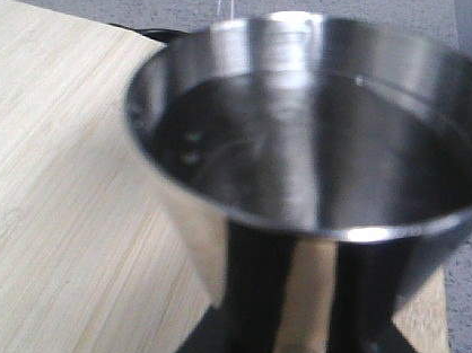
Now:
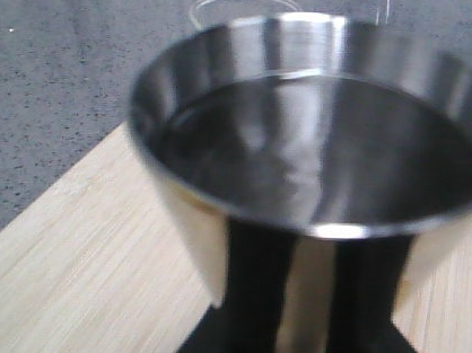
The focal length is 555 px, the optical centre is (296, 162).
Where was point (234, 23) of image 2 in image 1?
moved
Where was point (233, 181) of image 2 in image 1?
moved
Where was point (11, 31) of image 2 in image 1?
out of view
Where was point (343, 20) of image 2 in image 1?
moved
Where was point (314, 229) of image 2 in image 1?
moved
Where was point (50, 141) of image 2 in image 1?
out of view
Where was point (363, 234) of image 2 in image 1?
moved
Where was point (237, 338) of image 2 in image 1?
on the gripper
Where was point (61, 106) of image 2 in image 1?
out of view
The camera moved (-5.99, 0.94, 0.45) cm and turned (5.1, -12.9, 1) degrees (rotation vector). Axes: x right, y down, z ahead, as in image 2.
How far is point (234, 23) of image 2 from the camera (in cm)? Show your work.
Match in image 1: it moved, so can't triangulate
Depth by eye ≈ 8.9 cm
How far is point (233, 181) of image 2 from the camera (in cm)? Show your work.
Match in image 1: it moved, so can't triangulate
Depth by eye ≈ 9.1 cm
